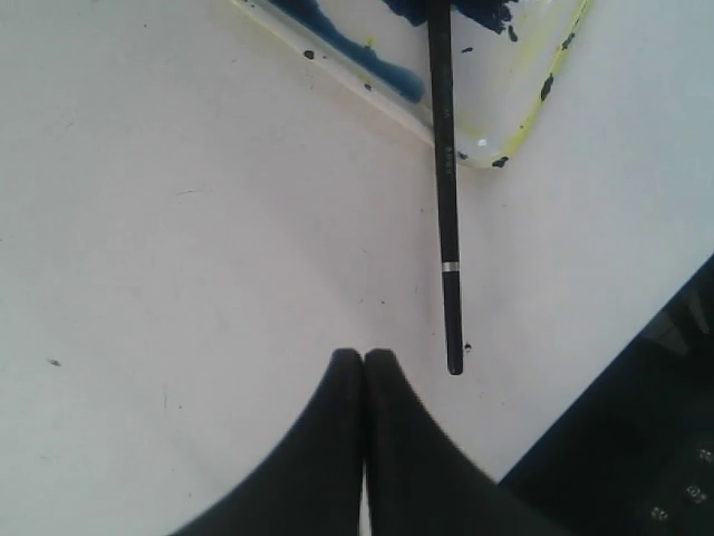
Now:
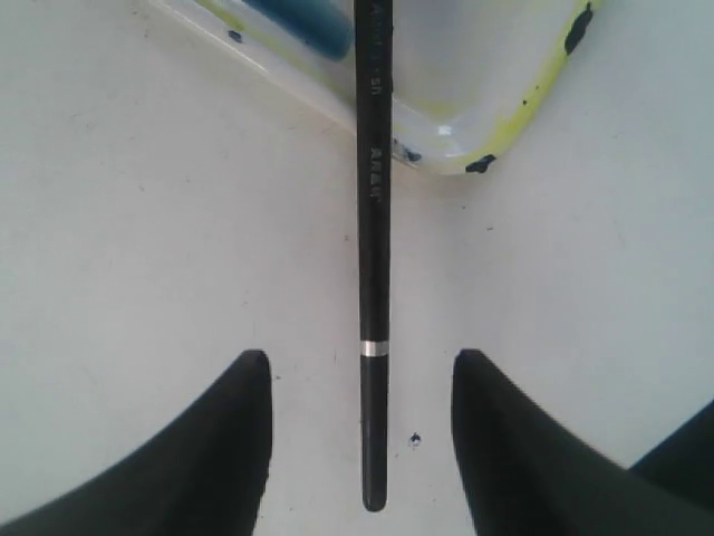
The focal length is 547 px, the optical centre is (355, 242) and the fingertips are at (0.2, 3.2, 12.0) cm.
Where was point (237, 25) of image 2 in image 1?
[368, 81]
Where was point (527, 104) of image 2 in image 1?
[523, 128]
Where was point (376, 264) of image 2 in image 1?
[450, 213]
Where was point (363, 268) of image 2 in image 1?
[442, 217]
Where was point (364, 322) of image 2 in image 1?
[443, 250]
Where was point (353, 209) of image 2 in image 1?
[431, 186]
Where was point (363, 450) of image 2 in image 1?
[446, 333]
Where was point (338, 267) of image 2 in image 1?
[417, 228]
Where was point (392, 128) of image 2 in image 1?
[454, 137]
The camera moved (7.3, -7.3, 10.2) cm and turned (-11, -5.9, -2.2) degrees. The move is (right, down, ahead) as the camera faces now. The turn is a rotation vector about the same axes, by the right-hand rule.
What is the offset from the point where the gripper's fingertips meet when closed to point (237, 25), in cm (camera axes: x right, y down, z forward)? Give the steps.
Same point in image 1: (368, 81)
Lens distortion: small
With the camera's turn undone = (368, 81) rotated by (11, 5.9, 2.2) degrees = (437, -42)
Shift in x = 437 - 237 = 200 px
Pixels from centre = 437 - 355 = 82 px
Depth = (focal length * move right - pixels from centre * move ahead) / shift = (547 * 7.3 - 82 * 10.2) / 200 = (3993.1 - 836.4) / 200 = 3156.7 / 200 = 15.8 cm
Right of the camera = (x - centre x) * depth / focal length = (237 - 355) * 15.8 / 547 = -3.4 cm
Down from the camera = (y - centre y) * depth / focal length = (25 - 242) * 15.8 / 547 = -6.3 cm
Offset = (right, down, depth) - fingertips = (-3.4, -6.3, 15.8) - (0.2, 3.2, 12.0) = (-3.6, -9.5, 3.8) cm
Between the fingers? no
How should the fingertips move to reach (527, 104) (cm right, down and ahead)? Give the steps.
Same point in image 1: (523, 128)
Lens distortion: small
With the camera's turn undone = (523, 128) rotated by (11, 5.9, 2.2) degrees = (607, 14)
Shift in y = 14 - 104 = -90 px
Pixels from centre = 14 - 242 = -228 px
Depth = (focal length * move down - pixels from centre * move ahead) / shift = (547 * (-7.3) - (-228) * 10.2) / (-90) = (-3993.1 - (-2325.6)) / (-90) = -1667.5 / (-90) = 18.5 cm
Right of the camera = (x - centre x) * depth / focal length = (527 - 355) * 18.5 / 547 = 5.8 cm
Down from the camera = (y - centre y) * depth / focal length = (104 - 242) * 18.5 / 547 = -4.7 cm
Offset = (right, down, depth) - fingertips = (5.8, -4.7, 18.5) - (0.2, 3.2, 12.0) = (5.6, -7.9, 6.5) cm
Between the fingers? no
